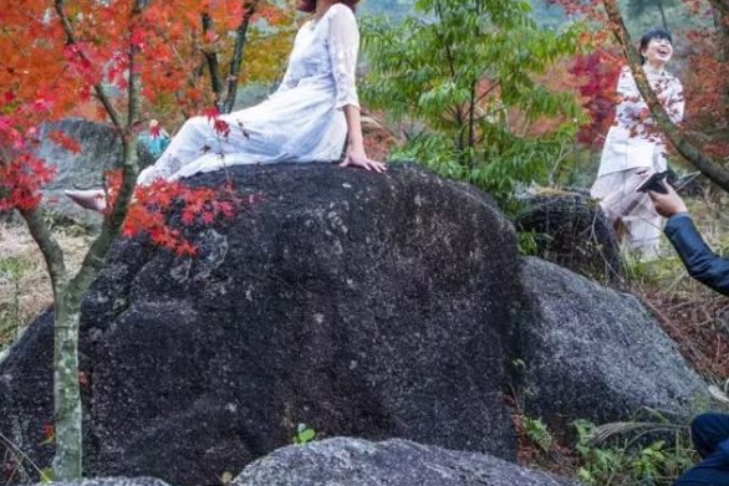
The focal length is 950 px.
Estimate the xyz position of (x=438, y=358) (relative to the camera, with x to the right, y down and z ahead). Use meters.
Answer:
(0.39, 0.61, 5.10)

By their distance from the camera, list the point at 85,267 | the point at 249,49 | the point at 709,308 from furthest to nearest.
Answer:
the point at 249,49 → the point at 709,308 → the point at 85,267

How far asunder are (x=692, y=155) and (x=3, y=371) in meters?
3.85

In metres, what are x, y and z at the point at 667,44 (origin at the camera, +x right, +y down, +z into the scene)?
(2.54, -1.68, 8.14)

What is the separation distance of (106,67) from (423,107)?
3.96 metres

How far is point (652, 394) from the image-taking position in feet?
18.6

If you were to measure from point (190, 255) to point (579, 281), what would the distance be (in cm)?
281

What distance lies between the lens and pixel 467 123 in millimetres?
8046

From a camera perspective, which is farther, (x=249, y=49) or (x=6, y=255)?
(x=249, y=49)

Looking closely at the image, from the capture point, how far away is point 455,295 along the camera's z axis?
5.36m

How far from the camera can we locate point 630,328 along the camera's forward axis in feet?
20.3

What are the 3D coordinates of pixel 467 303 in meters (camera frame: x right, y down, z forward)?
(0.57, 0.34, 5.40)

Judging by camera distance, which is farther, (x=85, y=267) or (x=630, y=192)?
(x=630, y=192)

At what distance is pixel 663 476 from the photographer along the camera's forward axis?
16.7ft

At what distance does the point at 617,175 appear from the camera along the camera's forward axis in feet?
28.1

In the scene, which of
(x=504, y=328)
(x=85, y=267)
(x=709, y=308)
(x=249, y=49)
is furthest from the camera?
(x=249, y=49)

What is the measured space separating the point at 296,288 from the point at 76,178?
9.07m

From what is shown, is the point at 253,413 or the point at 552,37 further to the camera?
the point at 552,37

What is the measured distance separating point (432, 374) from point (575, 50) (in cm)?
353

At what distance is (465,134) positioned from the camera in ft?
26.6

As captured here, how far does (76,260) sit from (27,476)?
414cm

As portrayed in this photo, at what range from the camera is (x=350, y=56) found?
5.62 meters

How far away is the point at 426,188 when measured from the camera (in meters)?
5.33
